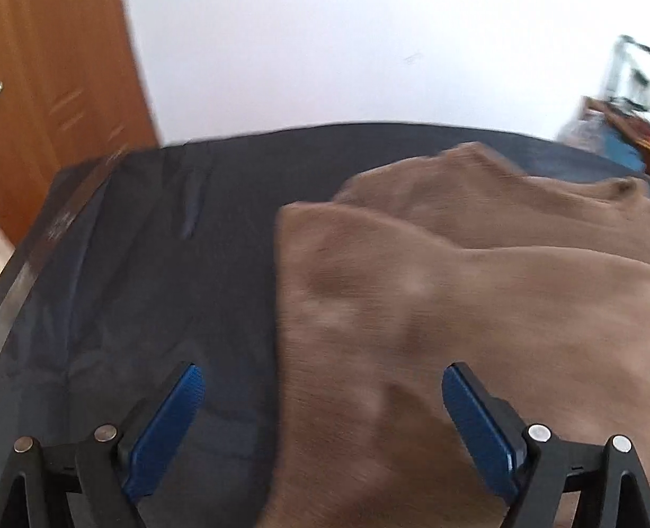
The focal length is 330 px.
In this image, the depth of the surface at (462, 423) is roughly 9 centimeters.
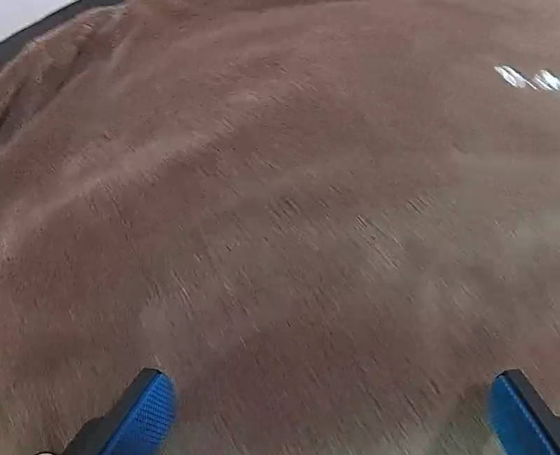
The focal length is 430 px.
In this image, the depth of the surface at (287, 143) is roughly 19 centimeters.
